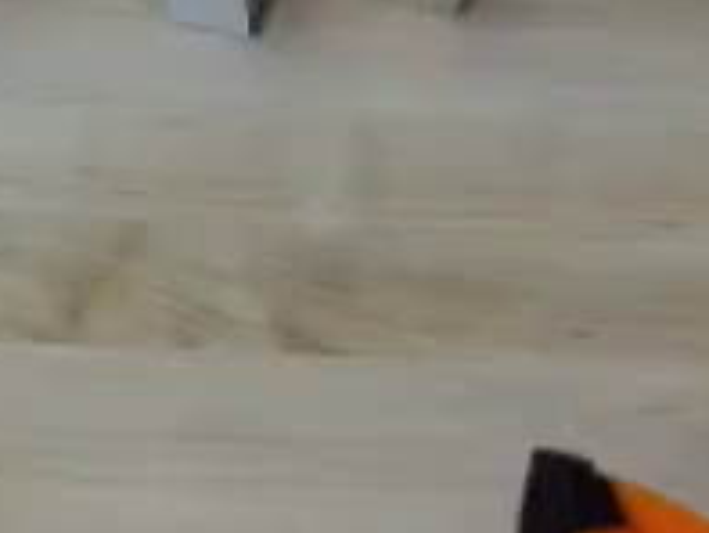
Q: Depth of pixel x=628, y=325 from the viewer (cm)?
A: 42.8
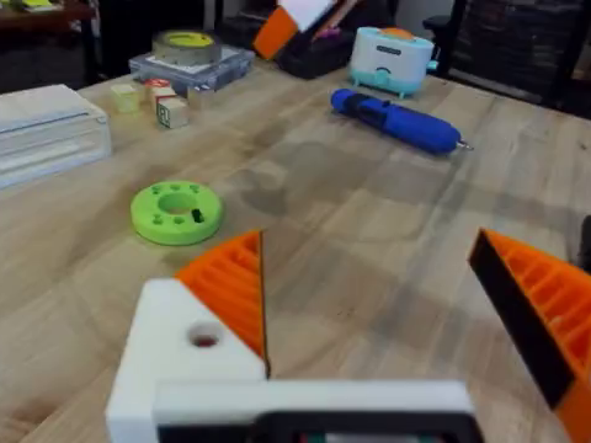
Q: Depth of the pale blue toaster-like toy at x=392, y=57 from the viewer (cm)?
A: 78.2
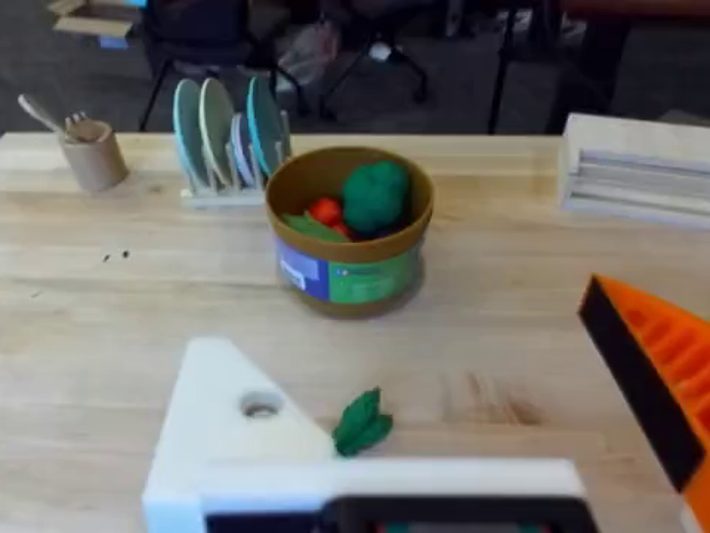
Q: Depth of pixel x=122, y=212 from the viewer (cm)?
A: 58.5
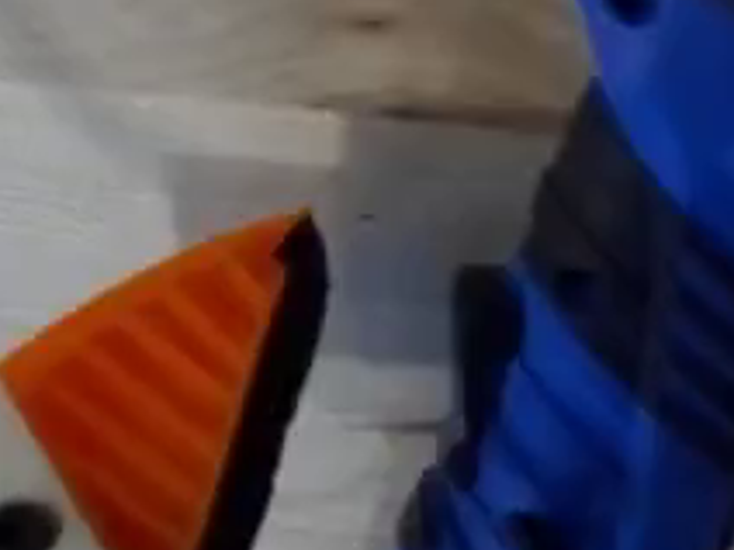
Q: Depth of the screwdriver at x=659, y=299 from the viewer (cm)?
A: 16.5
